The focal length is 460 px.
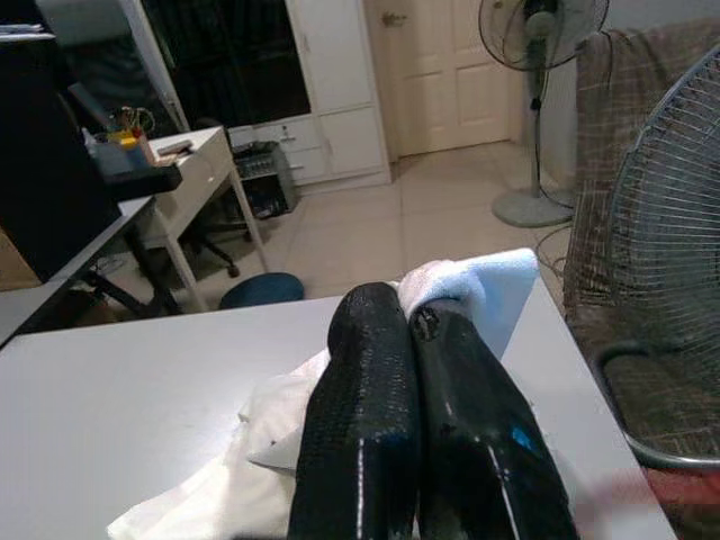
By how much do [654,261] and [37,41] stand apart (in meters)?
1.062

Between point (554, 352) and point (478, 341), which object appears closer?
point (478, 341)

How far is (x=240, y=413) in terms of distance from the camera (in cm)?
45.1

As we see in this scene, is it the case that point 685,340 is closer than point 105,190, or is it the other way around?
point 685,340

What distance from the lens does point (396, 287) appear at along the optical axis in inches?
3.73

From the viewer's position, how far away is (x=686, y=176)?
49.6 centimetres

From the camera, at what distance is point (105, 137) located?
1047mm

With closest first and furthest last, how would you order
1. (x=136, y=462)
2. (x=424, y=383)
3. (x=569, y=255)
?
(x=424, y=383) → (x=136, y=462) → (x=569, y=255)

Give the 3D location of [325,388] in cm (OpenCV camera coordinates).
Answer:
(-0.5, 1.8, 6.7)

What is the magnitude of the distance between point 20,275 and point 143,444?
511mm

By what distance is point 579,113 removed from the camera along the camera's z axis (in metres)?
0.743

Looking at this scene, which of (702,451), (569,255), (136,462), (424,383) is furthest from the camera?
(569,255)

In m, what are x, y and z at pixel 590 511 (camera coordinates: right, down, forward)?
(0.170, 0.177, 0.329)

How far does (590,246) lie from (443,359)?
0.865 m

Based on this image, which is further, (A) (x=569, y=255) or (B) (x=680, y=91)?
(A) (x=569, y=255)

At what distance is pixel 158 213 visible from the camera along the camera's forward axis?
1.063m

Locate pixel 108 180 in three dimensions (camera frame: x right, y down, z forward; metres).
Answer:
(-0.567, -0.204, 1.021)

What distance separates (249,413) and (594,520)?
307 millimetres

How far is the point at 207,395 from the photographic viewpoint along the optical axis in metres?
0.489

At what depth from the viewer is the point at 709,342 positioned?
55.8 cm

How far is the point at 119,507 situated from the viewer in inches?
15.41

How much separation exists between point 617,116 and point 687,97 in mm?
256
